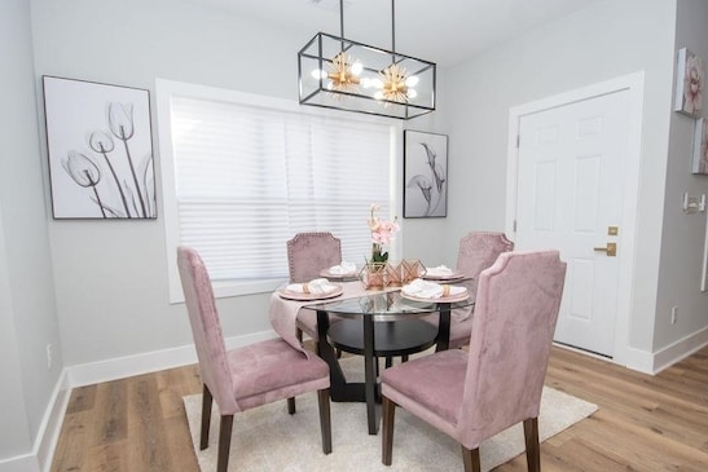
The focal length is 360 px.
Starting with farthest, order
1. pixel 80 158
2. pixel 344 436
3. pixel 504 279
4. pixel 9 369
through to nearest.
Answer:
pixel 80 158
pixel 344 436
pixel 9 369
pixel 504 279

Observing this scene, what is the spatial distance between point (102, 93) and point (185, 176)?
0.73 m

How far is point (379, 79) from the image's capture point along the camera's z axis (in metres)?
2.03

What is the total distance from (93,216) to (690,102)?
13.9 ft

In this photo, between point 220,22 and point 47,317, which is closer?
point 47,317

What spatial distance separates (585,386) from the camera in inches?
95.0

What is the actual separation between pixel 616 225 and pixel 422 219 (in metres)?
1.80

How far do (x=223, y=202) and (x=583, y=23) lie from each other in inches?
128

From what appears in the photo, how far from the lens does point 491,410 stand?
126 cm

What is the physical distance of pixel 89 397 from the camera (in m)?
2.33

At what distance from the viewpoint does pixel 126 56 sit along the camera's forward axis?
8.39 feet

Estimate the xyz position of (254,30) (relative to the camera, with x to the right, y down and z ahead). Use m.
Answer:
(-0.83, -1.72, 3.02)

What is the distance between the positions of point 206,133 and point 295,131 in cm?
77

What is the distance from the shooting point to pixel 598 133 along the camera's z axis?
9.23 ft

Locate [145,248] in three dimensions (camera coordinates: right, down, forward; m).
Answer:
(-1.56, 0.10, 2.67)

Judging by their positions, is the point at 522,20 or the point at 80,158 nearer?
the point at 80,158

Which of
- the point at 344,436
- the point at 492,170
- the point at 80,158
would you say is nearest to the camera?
the point at 344,436

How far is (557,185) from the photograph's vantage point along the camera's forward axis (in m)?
3.09

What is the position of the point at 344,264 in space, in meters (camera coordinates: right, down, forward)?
(-0.06, 0.20, 2.51)

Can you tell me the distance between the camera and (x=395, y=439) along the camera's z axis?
185cm

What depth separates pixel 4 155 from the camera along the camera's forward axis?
1575 millimetres

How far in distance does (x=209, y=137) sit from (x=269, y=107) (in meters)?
0.58

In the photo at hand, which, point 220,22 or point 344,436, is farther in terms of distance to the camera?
point 220,22
